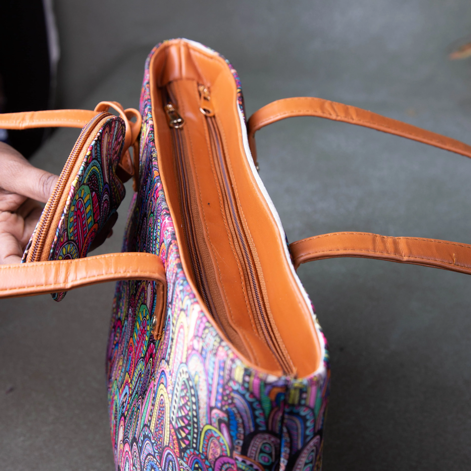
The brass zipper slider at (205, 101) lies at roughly 581 mm from the camera.
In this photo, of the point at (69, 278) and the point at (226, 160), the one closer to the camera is the point at (69, 278).
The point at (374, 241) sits 457 mm from the camera.
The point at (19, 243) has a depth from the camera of 532 mm.
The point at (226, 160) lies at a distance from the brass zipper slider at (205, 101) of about 74 mm.
